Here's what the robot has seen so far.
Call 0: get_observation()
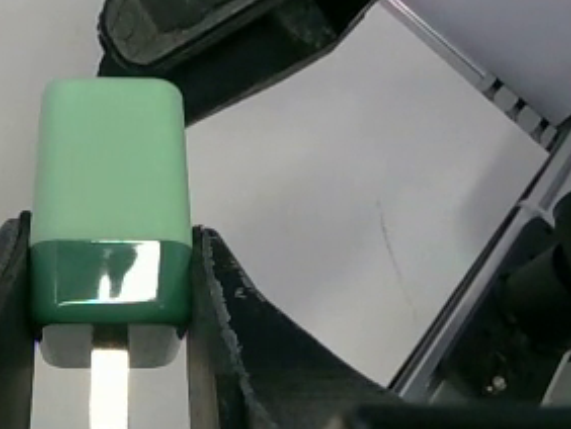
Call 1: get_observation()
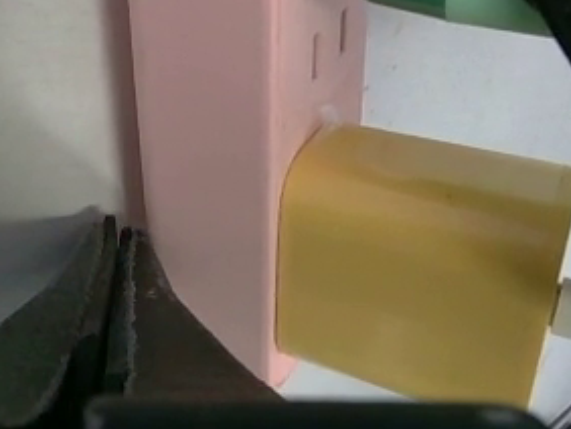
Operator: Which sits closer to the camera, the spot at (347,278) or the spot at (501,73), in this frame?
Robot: The spot at (347,278).
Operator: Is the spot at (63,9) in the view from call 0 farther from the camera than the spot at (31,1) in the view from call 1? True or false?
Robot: True.
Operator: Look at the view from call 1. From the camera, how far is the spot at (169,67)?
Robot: About 123 mm.
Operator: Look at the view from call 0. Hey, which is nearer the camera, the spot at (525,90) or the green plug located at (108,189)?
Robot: The green plug located at (108,189).
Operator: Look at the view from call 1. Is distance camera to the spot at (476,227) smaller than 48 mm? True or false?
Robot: False.
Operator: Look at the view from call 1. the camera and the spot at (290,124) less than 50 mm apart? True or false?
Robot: False.
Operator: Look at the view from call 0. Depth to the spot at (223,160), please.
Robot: About 582 mm.
